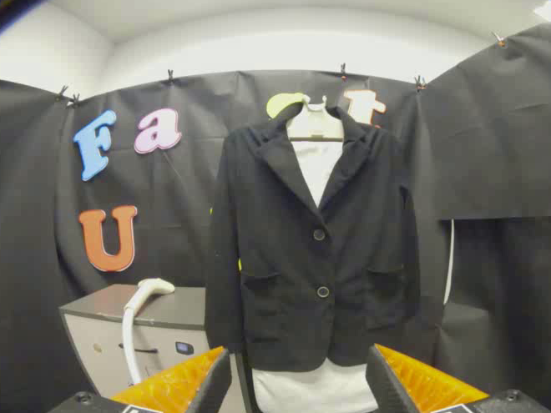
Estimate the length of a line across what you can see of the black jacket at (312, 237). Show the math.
Physical size ≈ 42.5 cm
Edges: (209, 237), (416, 237)
Size in pixels = 416 - 209 = 207 px
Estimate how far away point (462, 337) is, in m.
0.91
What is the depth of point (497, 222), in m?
0.77
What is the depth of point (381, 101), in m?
1.02
